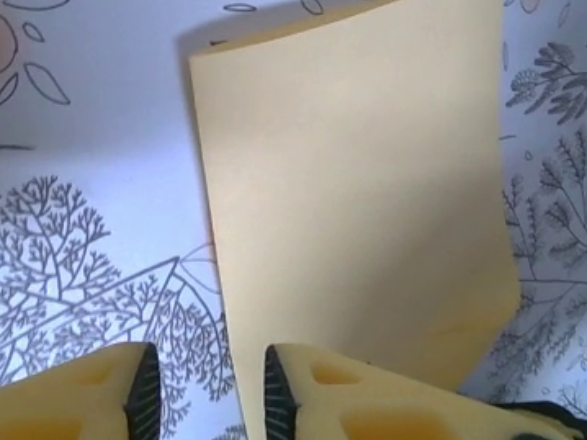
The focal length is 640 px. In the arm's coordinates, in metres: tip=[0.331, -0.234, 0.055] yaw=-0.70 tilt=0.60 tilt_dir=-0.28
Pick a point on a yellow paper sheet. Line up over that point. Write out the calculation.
Yellow paper sheet: pixel (349, 125)
Going straight down, the gripper lands at: (102, 275)
Error right in the image ~ 0.064 m
Error up in the image ~ 0.023 m
Image right, in the arm's axes = (cos(yaw), sin(yaw)) = (cos(-0.70), sin(-0.70)) = (0.765, -0.644)
Image up, in the arm's axes = (-sin(yaw), cos(yaw)) = (0.644, 0.765)
Move = error right * image right + error up * image up = 0.064 * (0.765, -0.644) + 0.023 * (0.644, 0.765) = (0.064, -0.024) m
New position = tip + move = (0.331, -0.234) + (0.064, -0.024) = (0.395, -0.258) m
Distance to move = sqrt(0.064**2 + (-0.024)**2) = 0.068 m
Lined up already (within 0.02 m)? 0.068 >= 0.02, so no
